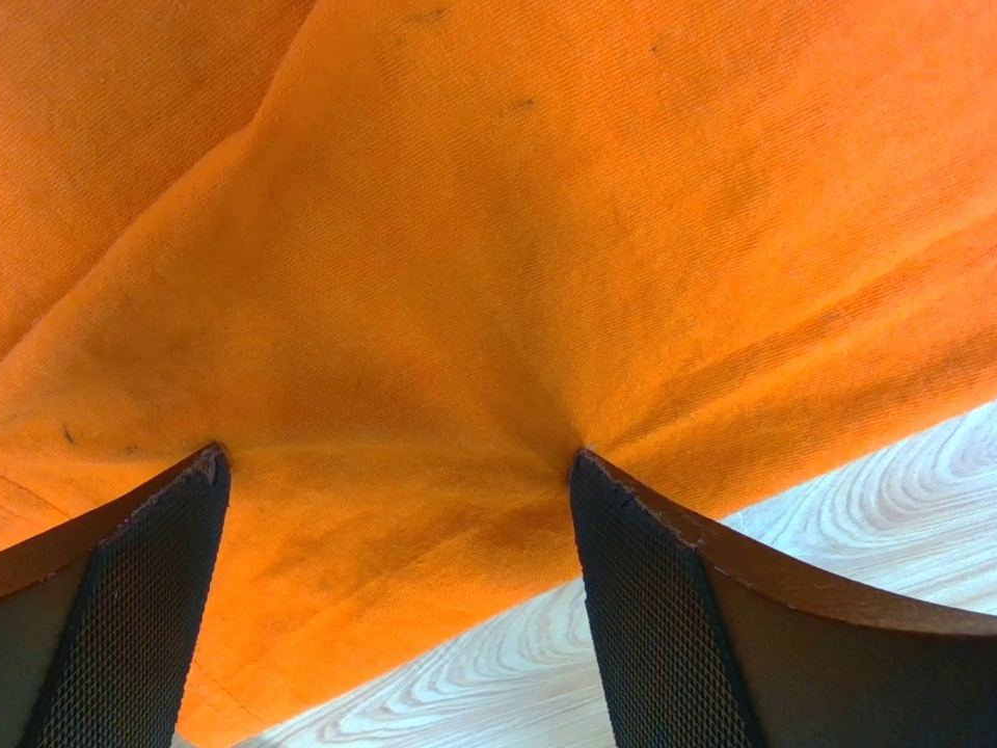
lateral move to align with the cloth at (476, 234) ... 0.5 inches right.
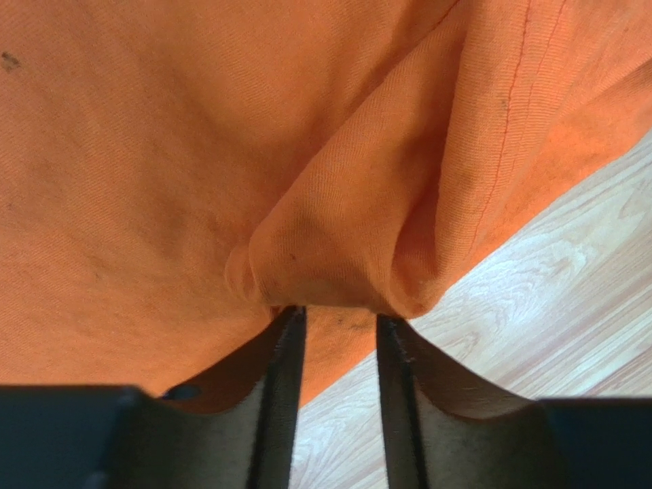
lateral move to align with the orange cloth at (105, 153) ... 2.2 inches left.
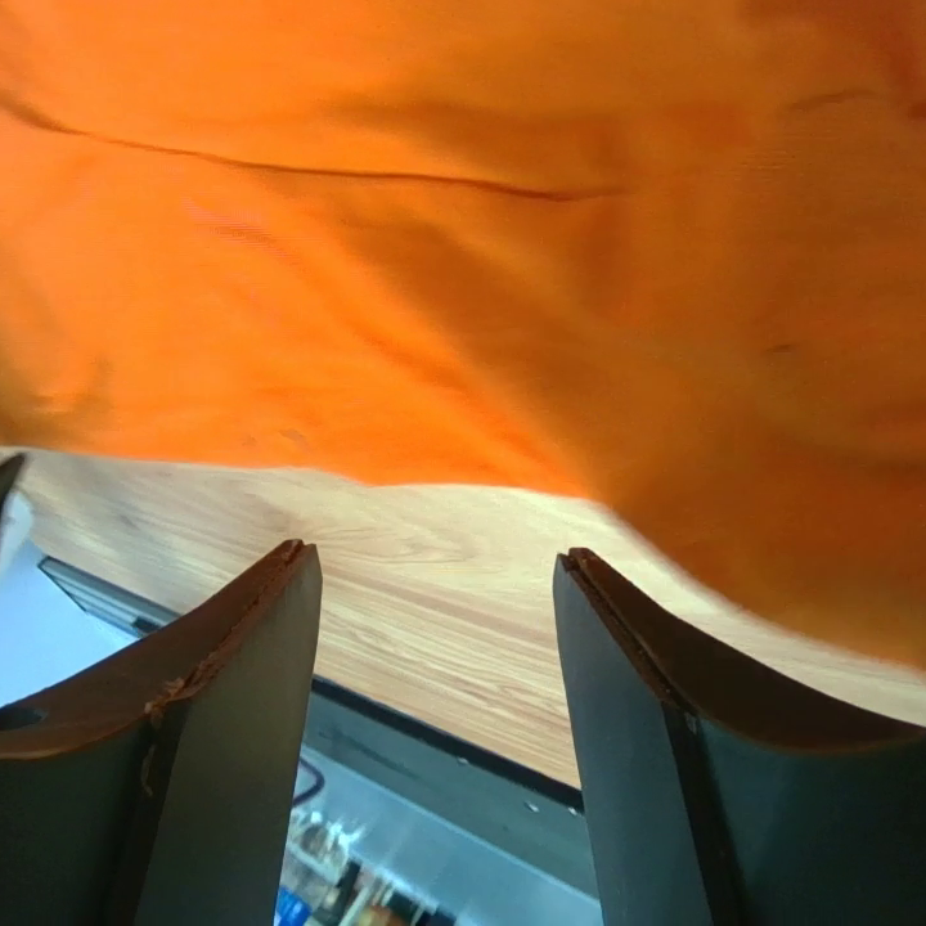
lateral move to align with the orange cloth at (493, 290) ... 0.5 inches right.
